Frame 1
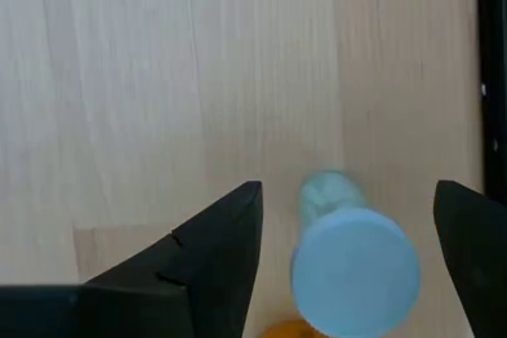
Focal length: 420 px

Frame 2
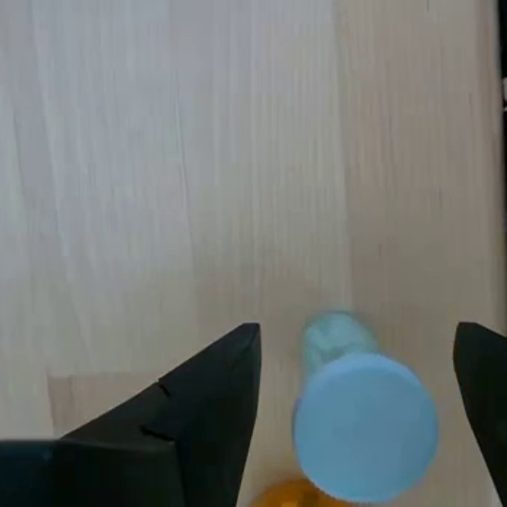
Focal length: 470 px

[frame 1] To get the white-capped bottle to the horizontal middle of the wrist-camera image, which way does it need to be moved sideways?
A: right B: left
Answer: B
